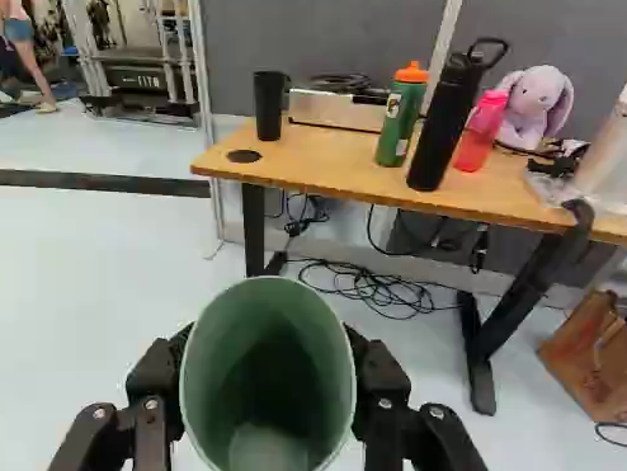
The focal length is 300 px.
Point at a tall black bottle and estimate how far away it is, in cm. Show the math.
Position in the image: (455, 94)
Edges: (431, 101), (466, 118)
Span in the image = sqrt((466 - 431)^2 + (118 - 101)^2) = 39 px
Real span ≈ 7.2 cm
Depth = focal length * real span / span in the image = 300 * 7.2 / 39 = 55.4 cm
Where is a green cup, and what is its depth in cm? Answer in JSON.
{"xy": [268, 385], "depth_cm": 21.4}
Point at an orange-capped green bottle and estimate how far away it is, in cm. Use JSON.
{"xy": [409, 81], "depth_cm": 63.4}
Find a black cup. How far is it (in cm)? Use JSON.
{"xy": [268, 81], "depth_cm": 78.1}
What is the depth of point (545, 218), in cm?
58.6
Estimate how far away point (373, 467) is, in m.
0.098
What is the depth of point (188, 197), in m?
2.092
